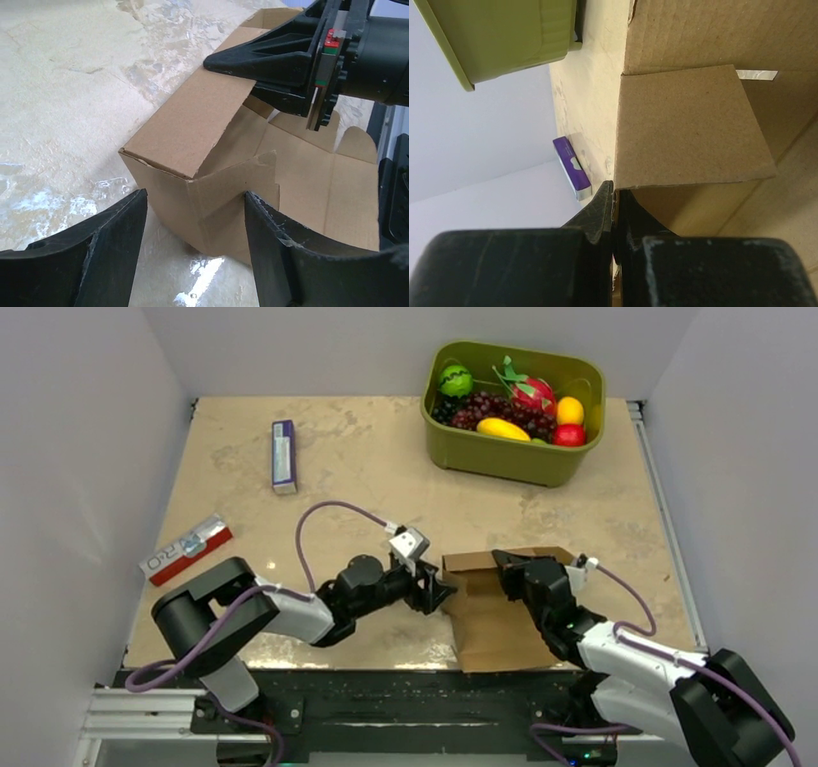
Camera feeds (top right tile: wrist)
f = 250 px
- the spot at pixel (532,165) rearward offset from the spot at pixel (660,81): 864 millimetres
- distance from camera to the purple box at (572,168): 644 millimetres
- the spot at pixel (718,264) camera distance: 31 millimetres
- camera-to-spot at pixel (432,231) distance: 803 millimetres
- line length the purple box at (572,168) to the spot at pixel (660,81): 556 millimetres
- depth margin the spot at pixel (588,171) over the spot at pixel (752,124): 508 millimetres
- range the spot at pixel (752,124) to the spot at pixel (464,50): 297 millimetres
